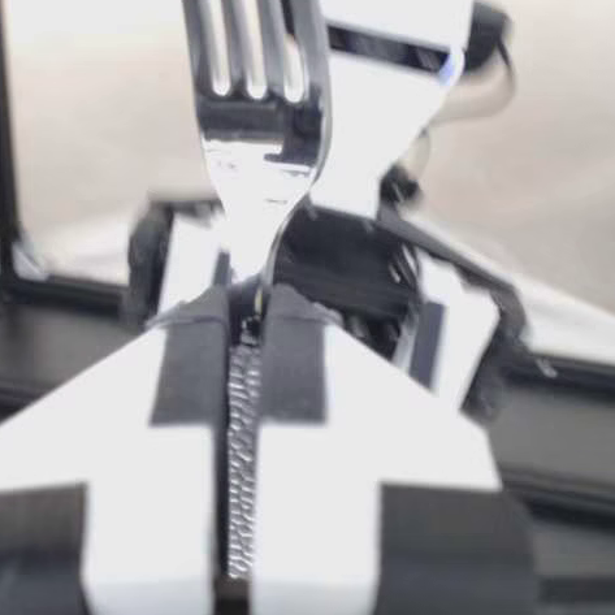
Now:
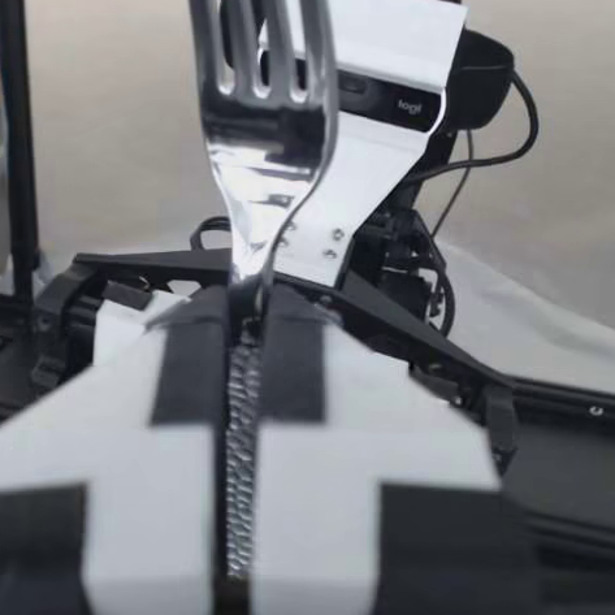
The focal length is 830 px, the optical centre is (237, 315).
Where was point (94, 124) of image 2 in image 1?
[73, 105]
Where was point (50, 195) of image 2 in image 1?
[31, 175]
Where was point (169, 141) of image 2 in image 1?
[145, 120]
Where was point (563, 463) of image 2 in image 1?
[519, 417]
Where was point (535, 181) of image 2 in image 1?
[491, 153]
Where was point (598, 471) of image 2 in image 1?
[551, 423]
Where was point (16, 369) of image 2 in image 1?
[6, 343]
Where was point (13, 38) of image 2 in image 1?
out of view
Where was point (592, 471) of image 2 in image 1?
[545, 423]
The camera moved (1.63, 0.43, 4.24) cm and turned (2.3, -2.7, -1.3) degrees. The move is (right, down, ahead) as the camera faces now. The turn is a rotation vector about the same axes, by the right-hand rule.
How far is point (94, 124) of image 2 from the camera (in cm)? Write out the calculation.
In image 1: (73, 105)
Lens distortion: small
With the camera's turn undone = (73, 105) rotated by (-2.3, 2.7, 1.3) degrees = (119, 138)
Shift in x = 119 - 94 = 25 px
Pixels from centre = 119 - 237 = -118 px
Depth = (focal length · move right - pixels from centre · move ahead) / shift = (830 · 1.63 - (-118) · 4.24) / 25 = (1352.9 - (-500.32)) / 25 = 1853.22 / 25 = 74.1 cm
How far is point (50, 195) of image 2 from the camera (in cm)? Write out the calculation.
In image 1: (31, 175)
Lens distortion: small
With the camera's turn undone = (31, 175) rotated by (-2.3, 2.7, 1.3) degrees = (76, 206)
Shift in x = 76 - 50 = 26 px
Pixels from centre = 76 - 237 = -161 px
Depth = (focal length · move right - pixels from centre · move ahead) / shift = (830 · 1.63 - (-161) · 4.24) / 26 = (1352.9 - (-682.64)) / 26 = 2035.54 / 26 = 78.3 cm
